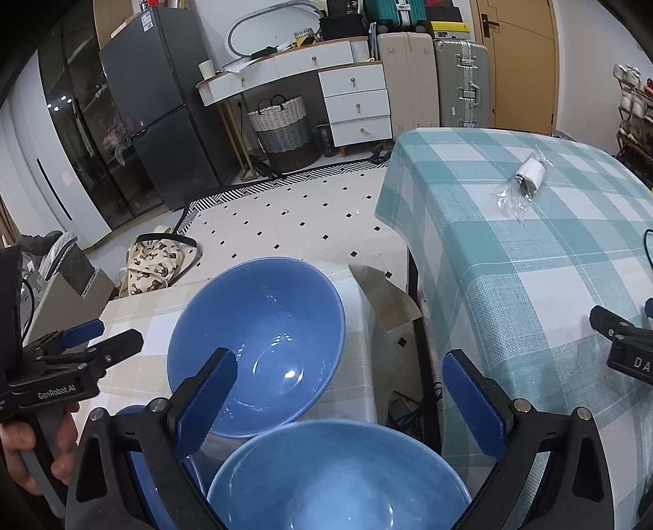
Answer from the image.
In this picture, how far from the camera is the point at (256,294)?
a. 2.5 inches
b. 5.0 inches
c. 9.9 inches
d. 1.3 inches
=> c
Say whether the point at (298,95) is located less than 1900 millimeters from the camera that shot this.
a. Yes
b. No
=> a
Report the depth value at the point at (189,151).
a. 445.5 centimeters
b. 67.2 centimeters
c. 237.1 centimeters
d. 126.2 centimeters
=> d
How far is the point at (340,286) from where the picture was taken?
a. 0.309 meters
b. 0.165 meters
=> a
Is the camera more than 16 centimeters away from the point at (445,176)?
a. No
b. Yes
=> b
